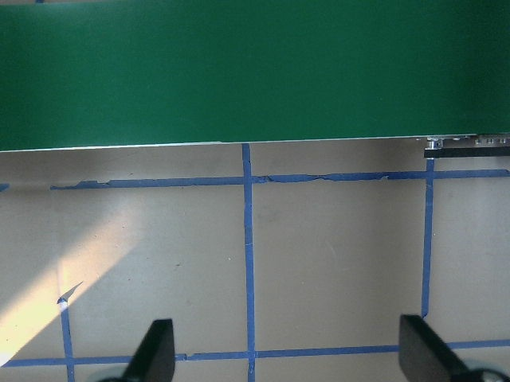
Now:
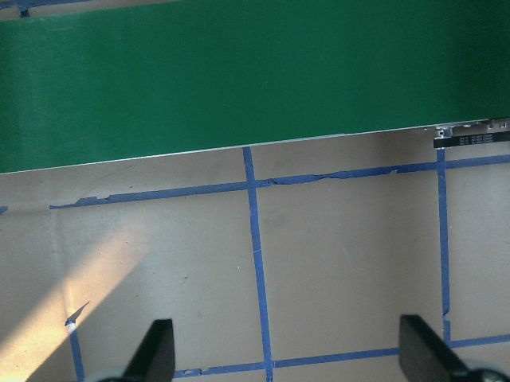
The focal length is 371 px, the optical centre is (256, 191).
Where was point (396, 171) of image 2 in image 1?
[386, 177]
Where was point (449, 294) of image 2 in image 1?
[428, 298]
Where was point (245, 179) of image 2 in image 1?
[242, 174]
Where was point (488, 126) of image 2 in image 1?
[476, 141]
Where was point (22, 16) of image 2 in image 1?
[37, 2]
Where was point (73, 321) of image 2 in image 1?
[65, 300]
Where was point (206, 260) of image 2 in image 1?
[199, 250]
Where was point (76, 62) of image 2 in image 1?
[88, 49]
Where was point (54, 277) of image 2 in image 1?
[50, 255]
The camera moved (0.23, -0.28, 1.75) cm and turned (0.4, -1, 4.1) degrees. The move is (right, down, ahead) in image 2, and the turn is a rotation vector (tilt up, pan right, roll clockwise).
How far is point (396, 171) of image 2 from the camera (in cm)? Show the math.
Same point in image 1: (386, 177)
Lens distortion: small
Without the rotation = (386, 177) rotated by (-0.4, 1, -4.1) degrees = (392, 170)
Shift in x = 392 - 396 = -4 px, too small to triangulate
Depth by eye ~ 45.6 cm
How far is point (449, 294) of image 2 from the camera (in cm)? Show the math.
Same point in image 1: (428, 298)
Lens distortion: small
Without the rotation = (428, 298) rotated by (-0.4, 1, -4.1) degrees = (444, 289)
Shift in x = 444 - 449 = -5 px, too small to triangulate
Depth by eye ~ 47.7 cm
